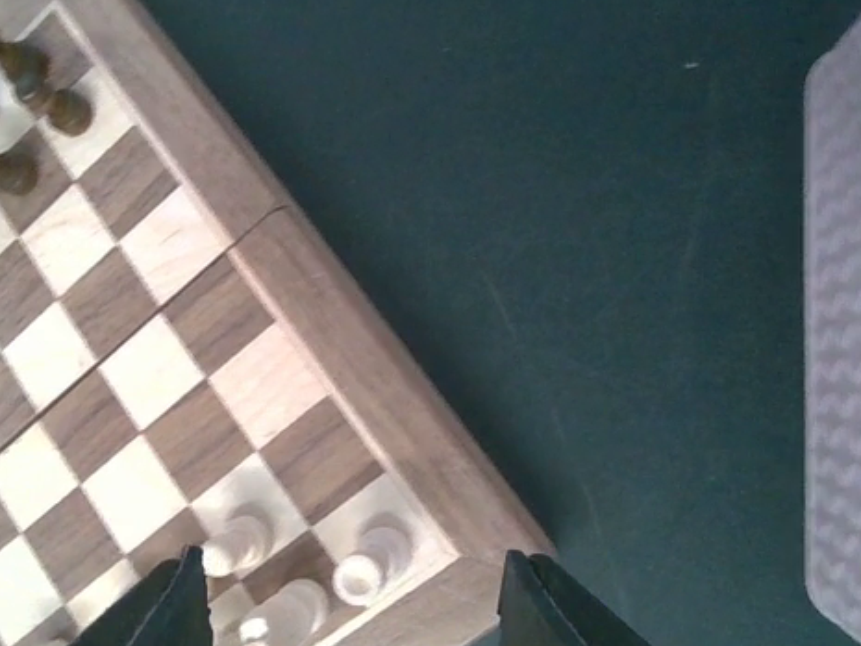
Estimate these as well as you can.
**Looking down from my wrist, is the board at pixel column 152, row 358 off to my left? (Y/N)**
Y

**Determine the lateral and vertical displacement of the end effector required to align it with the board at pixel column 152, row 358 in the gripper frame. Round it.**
left by 7 centimetres / down by 4 centimetres

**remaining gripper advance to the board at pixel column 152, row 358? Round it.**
15 centimetres

